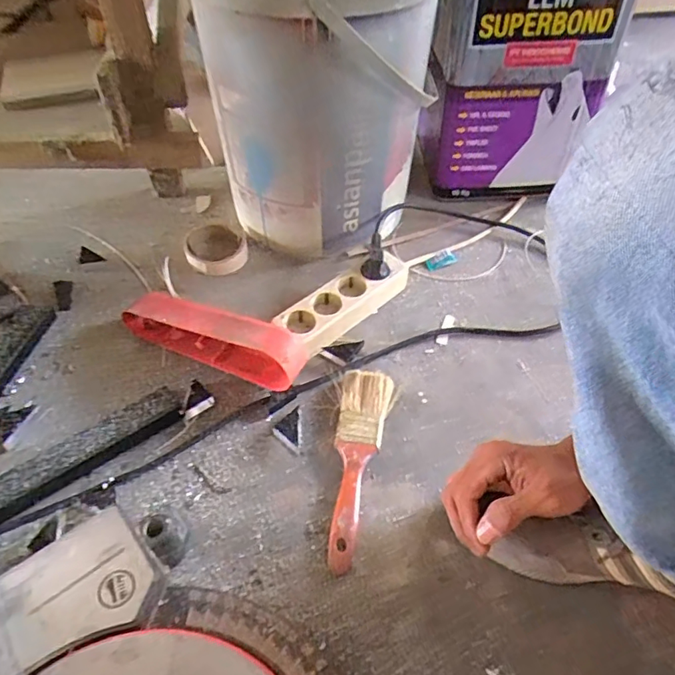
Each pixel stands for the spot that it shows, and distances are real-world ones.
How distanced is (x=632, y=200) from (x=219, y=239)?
0.657 metres

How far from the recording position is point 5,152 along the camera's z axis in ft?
2.507

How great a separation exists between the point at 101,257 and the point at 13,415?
26.8 centimetres

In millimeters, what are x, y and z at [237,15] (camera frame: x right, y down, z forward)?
(-100, -323, 533)

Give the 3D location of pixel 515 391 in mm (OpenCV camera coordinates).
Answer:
(207, 62, 619)

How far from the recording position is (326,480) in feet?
1.794

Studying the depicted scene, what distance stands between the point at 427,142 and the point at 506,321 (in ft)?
1.113

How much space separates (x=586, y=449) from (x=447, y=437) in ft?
0.846

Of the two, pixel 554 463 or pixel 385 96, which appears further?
pixel 385 96

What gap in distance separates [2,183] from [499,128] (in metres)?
0.744

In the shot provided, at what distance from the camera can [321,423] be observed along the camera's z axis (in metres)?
0.586

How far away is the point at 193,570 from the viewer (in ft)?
1.593

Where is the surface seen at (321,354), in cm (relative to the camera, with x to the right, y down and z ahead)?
(-1.9, 2.1, 64.7)

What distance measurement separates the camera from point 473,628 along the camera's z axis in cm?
45.8

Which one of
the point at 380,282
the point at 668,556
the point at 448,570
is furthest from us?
the point at 380,282

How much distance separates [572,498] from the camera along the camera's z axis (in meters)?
0.415

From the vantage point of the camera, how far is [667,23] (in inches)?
44.57

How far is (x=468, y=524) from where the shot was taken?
43.3cm

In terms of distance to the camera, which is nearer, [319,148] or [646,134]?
[646,134]

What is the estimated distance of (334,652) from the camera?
44.5 cm

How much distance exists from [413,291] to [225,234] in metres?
0.287

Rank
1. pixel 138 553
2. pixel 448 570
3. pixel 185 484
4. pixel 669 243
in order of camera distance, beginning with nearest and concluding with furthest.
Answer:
1. pixel 669 243
2. pixel 138 553
3. pixel 448 570
4. pixel 185 484
